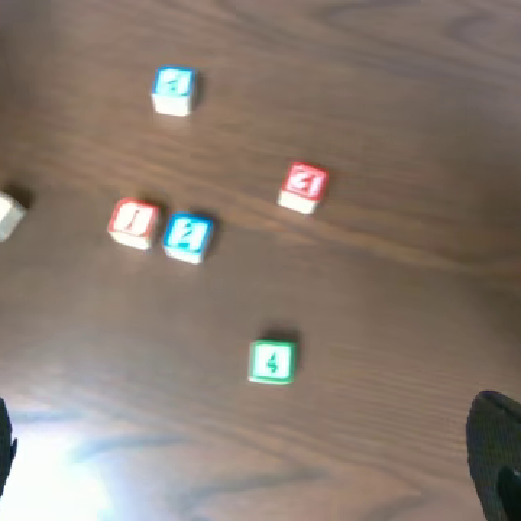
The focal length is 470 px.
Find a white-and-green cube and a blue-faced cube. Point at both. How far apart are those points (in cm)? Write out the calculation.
White-and-green cube: pixel (272, 356), depth ≈ 35.5 cm
Blue-faced cube: pixel (185, 240), depth ≈ 37.9 cm
Gap across the image ≈ 11.1 cm
Depth gap = 37.9 - 35.5 = 2.4 cm
Straight-line distance = √(gap across the image² + depth gap²) = √(11.1² + 2.4²) = 11.4 cm
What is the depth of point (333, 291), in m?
0.40
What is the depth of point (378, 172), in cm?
43.1
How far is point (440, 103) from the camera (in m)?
0.45
